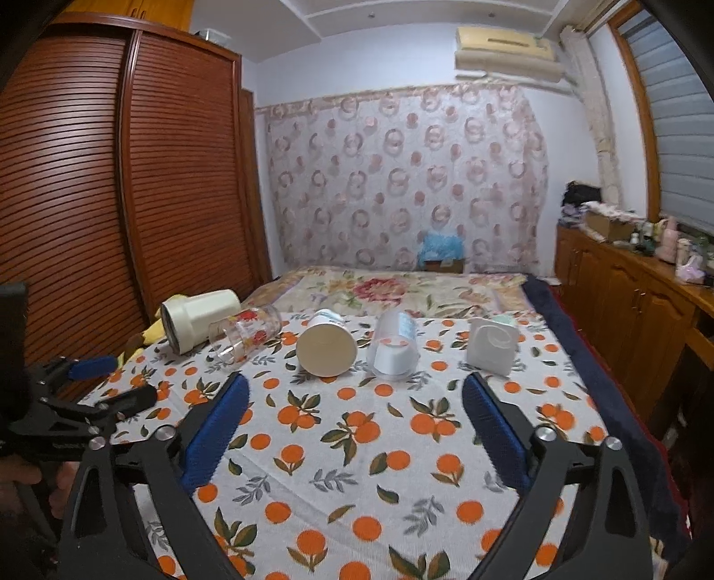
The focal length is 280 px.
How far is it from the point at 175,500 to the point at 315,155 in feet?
7.79

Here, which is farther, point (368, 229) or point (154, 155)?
point (368, 229)

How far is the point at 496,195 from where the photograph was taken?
1.79 meters

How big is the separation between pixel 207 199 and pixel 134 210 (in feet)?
1.35

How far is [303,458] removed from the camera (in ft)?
0.70

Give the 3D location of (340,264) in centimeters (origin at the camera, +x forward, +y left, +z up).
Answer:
(235.9, 13.1, 31.5)

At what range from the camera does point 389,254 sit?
7.289ft

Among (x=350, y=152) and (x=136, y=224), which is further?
(x=350, y=152)

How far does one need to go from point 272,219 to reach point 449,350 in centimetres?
231.9

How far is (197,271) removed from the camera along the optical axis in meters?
1.05

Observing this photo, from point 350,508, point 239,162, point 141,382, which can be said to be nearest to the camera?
point 350,508

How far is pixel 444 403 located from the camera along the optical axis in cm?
26.2

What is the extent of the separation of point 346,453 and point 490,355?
0.20 meters

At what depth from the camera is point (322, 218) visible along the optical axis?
2.24 meters

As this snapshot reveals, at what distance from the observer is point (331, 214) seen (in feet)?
7.25

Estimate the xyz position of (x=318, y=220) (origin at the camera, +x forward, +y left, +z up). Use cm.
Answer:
(225.7, 31.5, 68.6)

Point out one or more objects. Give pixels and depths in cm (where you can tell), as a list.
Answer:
- paper cup (325, 345): 31.2 cm
- translucent cup (395, 350)

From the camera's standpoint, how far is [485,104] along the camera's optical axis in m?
1.52
